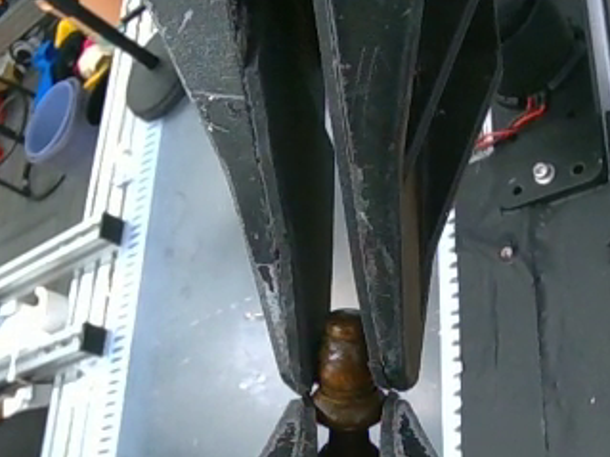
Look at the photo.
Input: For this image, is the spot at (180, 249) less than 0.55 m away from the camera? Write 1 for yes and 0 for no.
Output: 0
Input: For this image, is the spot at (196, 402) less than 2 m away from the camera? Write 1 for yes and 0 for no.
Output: 1
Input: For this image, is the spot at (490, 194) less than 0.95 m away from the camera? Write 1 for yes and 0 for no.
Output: 1
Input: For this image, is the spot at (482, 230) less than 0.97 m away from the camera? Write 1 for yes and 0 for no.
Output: 1
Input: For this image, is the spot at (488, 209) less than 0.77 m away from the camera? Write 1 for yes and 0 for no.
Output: 1
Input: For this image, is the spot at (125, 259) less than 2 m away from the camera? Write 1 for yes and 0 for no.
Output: 1
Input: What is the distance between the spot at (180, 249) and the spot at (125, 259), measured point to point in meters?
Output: 0.086
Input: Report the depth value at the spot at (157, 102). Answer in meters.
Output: 0.811
